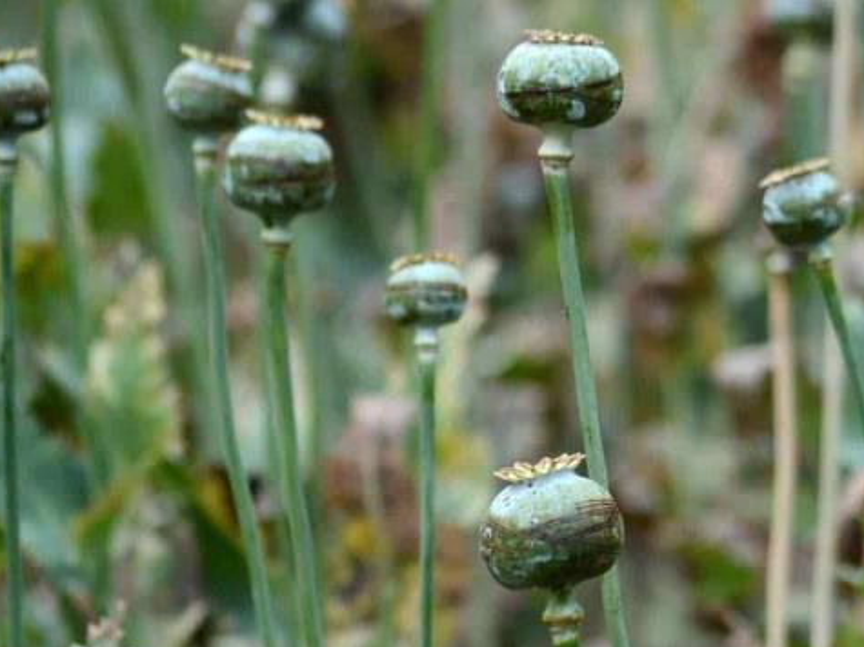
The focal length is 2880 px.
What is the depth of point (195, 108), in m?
1.002
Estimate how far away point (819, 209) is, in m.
0.953
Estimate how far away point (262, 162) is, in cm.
95.4
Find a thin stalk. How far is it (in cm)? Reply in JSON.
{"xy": [597, 473], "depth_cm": 89.2}
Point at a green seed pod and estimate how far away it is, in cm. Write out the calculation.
Position in the image: (550, 526)
Edges: (482, 551), (615, 502)
Size in pixels = √((615 - 482)² + (551 - 502)²) = 142 px
Real size ≈ 4.0 cm
Depth = focal length · real size / size in pixels = 2880 · 4.0 / 142 = 81.1 cm
